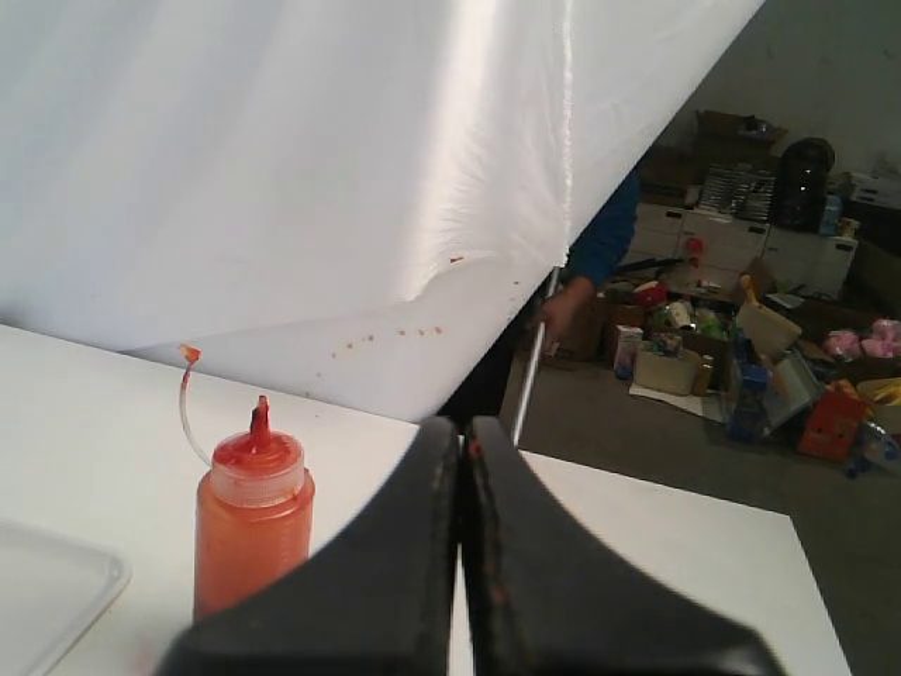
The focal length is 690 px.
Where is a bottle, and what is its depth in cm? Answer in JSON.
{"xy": [258, 489], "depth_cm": 41.1}
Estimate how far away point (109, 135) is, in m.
0.786
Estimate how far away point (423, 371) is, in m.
0.828
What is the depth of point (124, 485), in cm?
65.5
